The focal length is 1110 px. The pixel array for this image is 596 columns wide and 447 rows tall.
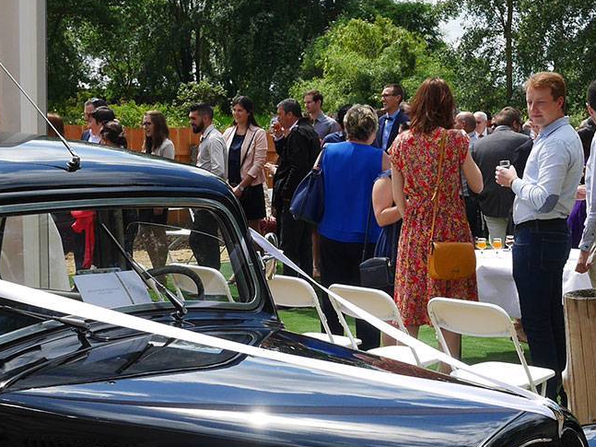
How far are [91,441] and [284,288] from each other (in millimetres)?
4320

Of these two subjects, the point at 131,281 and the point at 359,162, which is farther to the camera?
the point at 359,162

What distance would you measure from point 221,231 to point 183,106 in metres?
39.2

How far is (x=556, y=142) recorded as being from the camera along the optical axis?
6151 millimetres

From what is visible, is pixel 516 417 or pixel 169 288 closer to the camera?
pixel 516 417

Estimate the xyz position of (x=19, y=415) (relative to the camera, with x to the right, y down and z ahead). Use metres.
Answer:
(-0.67, 0.46, 2.76)

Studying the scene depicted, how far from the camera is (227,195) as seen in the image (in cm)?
385

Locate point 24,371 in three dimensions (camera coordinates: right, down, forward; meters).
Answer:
(-0.69, 0.38, 2.90)

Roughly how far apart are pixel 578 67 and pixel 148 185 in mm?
26517

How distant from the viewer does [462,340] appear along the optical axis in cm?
914

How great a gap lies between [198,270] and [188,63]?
48.6m

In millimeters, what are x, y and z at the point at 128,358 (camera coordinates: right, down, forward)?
(-447, 362, 3016)

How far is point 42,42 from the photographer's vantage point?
730 centimetres

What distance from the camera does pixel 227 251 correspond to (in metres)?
3.86

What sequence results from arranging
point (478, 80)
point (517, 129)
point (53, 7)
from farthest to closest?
point (53, 7) → point (478, 80) → point (517, 129)

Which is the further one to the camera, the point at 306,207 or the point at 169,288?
the point at 306,207

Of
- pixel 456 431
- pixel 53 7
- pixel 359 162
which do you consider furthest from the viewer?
pixel 53 7

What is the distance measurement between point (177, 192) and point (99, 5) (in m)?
36.6

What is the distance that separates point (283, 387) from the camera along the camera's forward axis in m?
2.80

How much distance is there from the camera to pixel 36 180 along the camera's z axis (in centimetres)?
329

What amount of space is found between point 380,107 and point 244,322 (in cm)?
2824

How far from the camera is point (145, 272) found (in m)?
3.55

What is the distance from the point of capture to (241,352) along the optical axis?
9.96 ft
